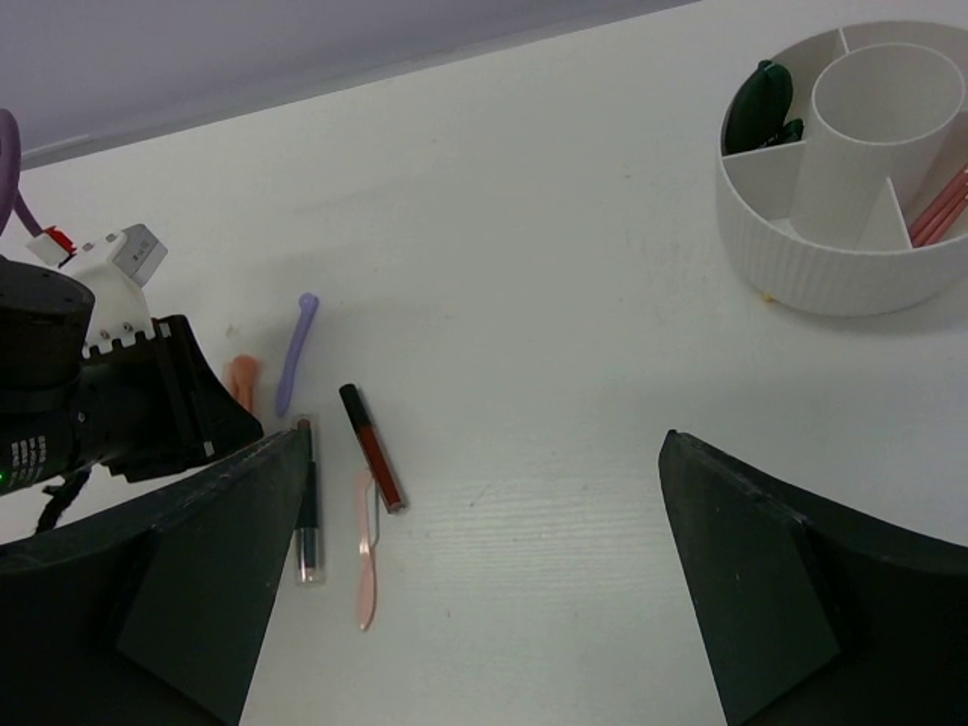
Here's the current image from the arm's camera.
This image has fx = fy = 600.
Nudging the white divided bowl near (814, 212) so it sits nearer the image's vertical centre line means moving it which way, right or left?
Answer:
left
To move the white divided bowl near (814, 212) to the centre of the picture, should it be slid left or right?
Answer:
left
